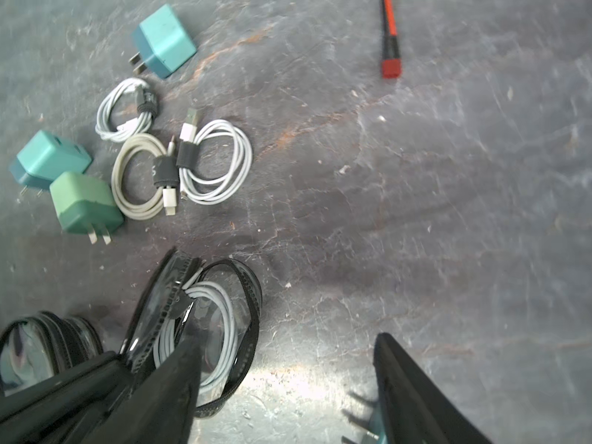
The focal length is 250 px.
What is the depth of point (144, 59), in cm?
22.6
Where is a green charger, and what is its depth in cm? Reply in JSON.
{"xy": [89, 215], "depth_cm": 20.7}
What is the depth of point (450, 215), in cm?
17.5
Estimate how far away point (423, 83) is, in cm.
19.0
